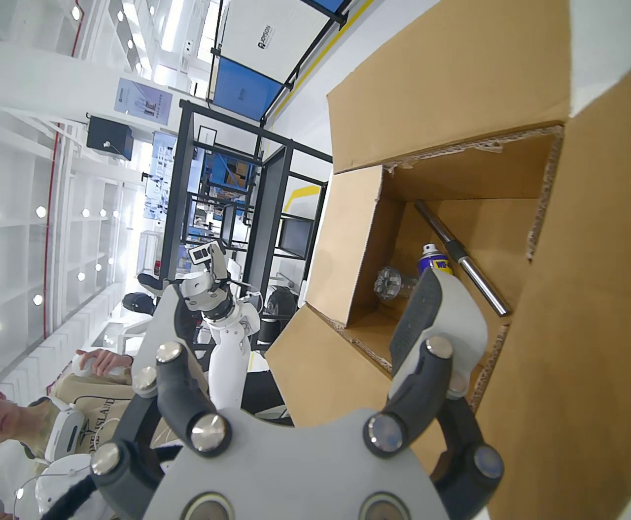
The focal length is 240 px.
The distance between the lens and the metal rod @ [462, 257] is 0.33 m.
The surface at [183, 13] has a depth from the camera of 3.88 m.
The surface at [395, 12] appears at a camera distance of 1.59 m.
